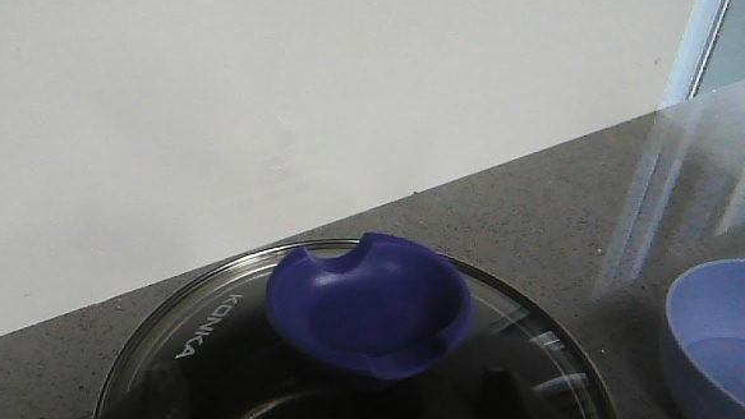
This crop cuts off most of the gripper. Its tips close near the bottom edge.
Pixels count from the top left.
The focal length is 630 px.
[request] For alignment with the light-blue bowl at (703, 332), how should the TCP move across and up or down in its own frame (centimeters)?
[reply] 24.8 centimeters to the right / 13.9 centimeters down
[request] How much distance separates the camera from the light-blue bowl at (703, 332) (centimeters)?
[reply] approx. 42.3 centimeters
